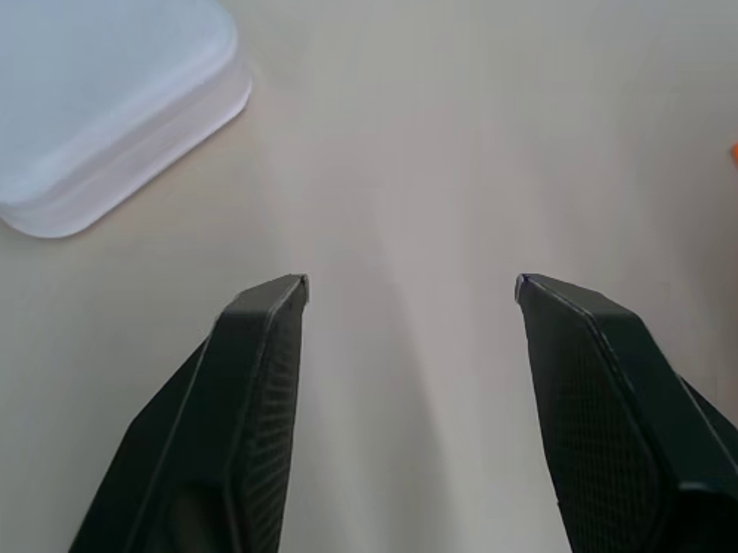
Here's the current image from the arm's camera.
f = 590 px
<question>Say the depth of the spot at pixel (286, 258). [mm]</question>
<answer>156mm.</answer>
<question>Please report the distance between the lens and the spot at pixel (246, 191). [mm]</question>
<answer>163mm.</answer>
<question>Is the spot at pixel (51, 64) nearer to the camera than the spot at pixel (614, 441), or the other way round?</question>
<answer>The spot at pixel (614, 441).</answer>
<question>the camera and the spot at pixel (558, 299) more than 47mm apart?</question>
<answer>Yes.</answer>
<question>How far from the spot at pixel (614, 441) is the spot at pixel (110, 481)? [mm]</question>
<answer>53mm.</answer>
